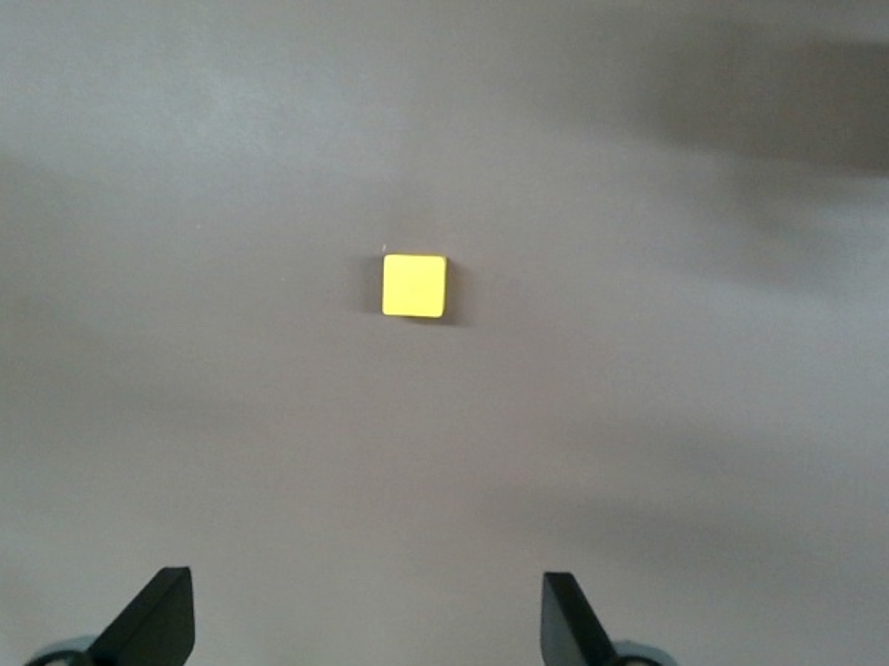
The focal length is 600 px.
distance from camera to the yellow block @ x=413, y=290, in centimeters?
~47.8 centimeters
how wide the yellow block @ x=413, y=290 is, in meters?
~0.049 meters
